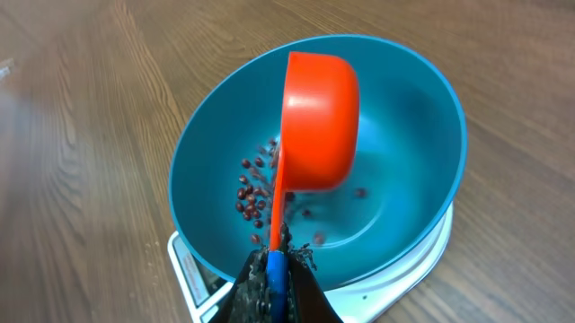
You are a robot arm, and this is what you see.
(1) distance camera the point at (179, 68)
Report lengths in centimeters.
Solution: 44.5 cm.
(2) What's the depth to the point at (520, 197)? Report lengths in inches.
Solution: 8.0 in.
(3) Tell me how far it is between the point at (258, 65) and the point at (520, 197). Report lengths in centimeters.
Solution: 20.9 cm.
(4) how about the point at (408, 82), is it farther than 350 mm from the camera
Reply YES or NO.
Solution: NO.
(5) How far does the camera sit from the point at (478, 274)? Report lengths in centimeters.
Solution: 18.8 cm.
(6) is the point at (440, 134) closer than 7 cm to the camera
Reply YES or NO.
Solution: NO.
